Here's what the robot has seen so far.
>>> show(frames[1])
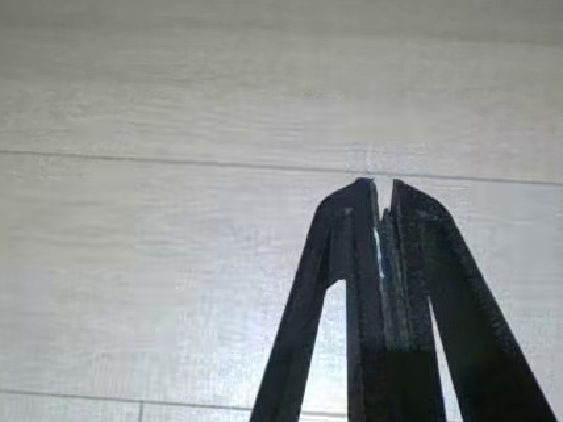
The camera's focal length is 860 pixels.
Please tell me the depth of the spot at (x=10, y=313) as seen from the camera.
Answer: 682 millimetres
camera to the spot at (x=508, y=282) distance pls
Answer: 673 millimetres
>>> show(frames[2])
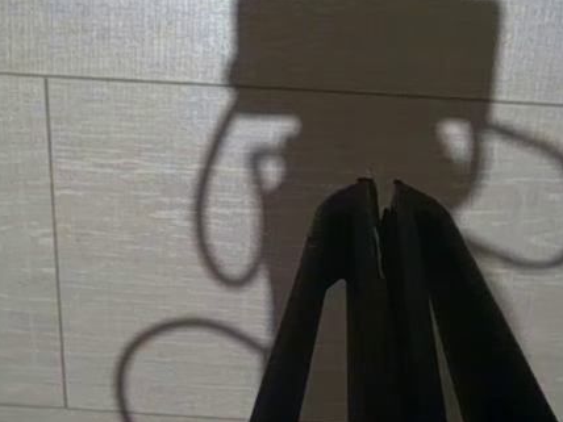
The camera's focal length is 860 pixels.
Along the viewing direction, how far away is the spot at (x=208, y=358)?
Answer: 486 millimetres
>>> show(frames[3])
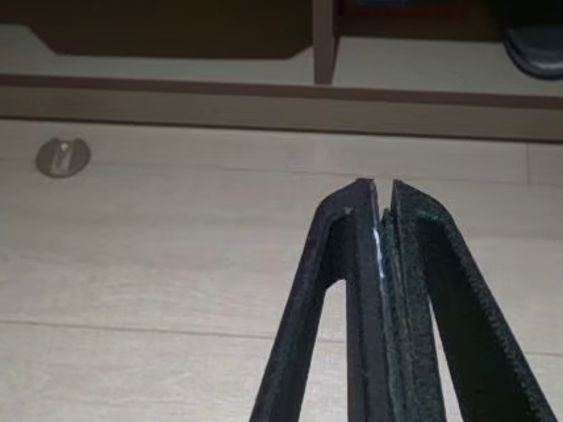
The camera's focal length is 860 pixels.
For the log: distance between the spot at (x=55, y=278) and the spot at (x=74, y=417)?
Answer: 153 millimetres
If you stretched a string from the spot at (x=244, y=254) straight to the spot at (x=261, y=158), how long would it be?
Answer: 124 millimetres
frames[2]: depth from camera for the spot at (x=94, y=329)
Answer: 483 millimetres
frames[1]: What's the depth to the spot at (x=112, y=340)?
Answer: 671 millimetres
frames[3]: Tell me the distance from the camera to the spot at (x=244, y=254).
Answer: 860 millimetres
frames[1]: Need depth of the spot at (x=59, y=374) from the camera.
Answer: 664 millimetres
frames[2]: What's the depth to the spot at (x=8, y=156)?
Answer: 452 millimetres
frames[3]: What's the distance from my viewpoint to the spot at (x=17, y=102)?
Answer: 945 millimetres
